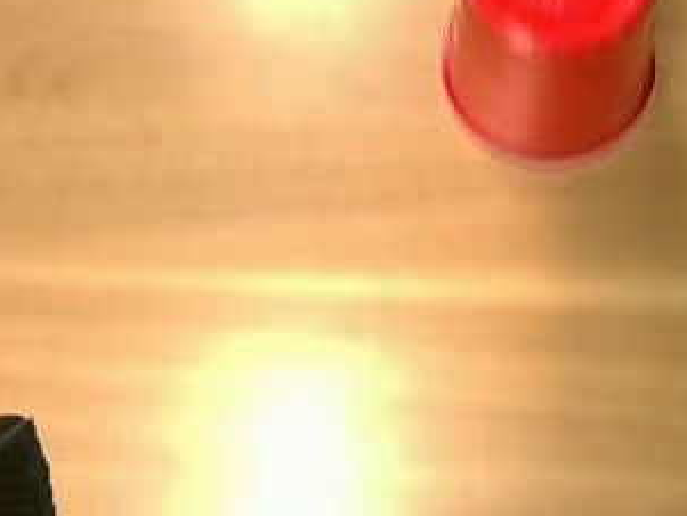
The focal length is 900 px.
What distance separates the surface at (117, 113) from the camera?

413 millimetres

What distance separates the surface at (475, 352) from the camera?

376 millimetres

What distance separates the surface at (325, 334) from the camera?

388 millimetres

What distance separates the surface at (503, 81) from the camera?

310 millimetres

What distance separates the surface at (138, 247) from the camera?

406 millimetres

